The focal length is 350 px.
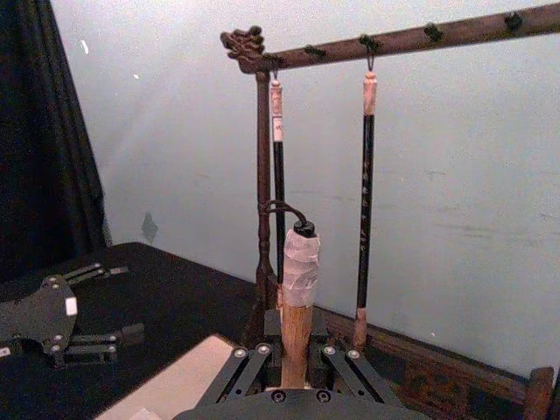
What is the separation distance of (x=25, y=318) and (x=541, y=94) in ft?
1.620

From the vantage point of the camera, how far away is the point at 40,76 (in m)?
0.771

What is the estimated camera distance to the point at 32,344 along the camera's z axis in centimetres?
28.2

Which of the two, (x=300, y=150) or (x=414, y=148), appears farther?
(x=300, y=150)

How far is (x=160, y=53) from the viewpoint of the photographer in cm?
60.9

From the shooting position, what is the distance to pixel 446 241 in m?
0.394

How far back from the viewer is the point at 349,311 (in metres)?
0.506

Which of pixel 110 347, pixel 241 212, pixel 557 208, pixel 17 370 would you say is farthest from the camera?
pixel 241 212

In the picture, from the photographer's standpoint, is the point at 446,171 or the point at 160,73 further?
the point at 160,73

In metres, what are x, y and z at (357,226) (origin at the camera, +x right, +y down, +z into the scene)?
(0.106, 0.021, 0.462)

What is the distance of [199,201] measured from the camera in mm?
652

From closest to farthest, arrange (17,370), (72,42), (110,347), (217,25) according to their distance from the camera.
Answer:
(110,347) < (17,370) < (217,25) < (72,42)

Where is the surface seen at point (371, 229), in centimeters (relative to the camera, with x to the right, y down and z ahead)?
(12.2, 2.5, 45.0)

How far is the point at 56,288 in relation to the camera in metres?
0.318

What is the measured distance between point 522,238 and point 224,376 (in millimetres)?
355

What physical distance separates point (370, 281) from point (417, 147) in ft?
0.624

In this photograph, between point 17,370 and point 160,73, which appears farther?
point 160,73

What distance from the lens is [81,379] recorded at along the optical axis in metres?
0.407

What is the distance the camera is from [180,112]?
2.030 ft

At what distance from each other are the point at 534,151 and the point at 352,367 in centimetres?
31.3

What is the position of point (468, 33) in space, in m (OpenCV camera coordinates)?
(0.111, -0.103, 0.199)

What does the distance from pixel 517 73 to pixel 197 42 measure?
0.445 m

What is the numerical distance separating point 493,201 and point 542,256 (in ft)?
0.230
